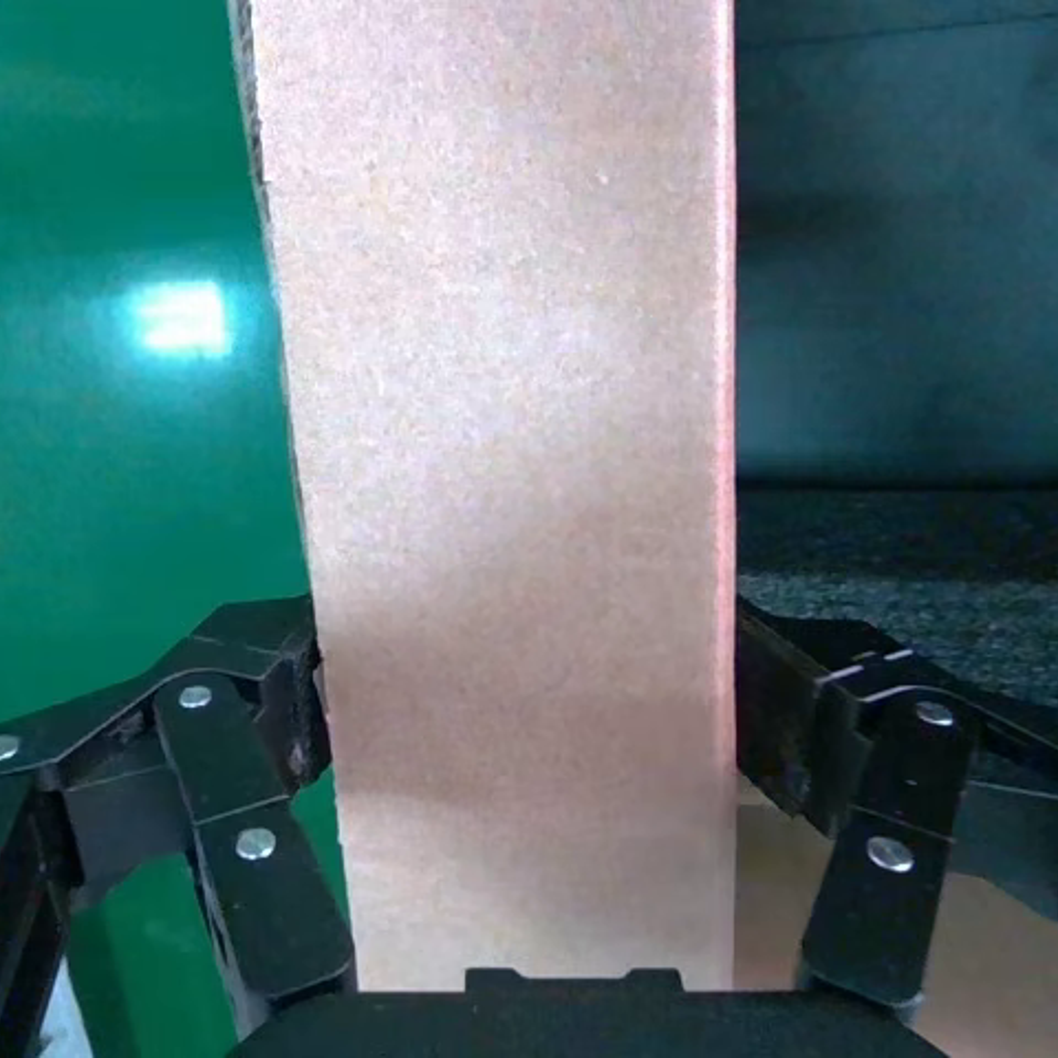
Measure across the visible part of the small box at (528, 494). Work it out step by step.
Physical span ≈ 5.7 cm
Edges: (301, 496), (733, 493)
Span in pixels = √((733 - 301)² + (496 - 493)²) = 432 px
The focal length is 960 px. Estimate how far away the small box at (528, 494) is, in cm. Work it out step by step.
Depth = focal length × physical span / span in pixels = 960 × 5.7 / 432 = 12.7 cm
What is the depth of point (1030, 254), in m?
0.372
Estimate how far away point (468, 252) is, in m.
0.120
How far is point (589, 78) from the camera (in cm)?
11.2
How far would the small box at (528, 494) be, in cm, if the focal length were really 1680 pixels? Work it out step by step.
Depth = focal length × physical span / span in pixels = 1680 × 5.7 / 432 = 22.2 cm
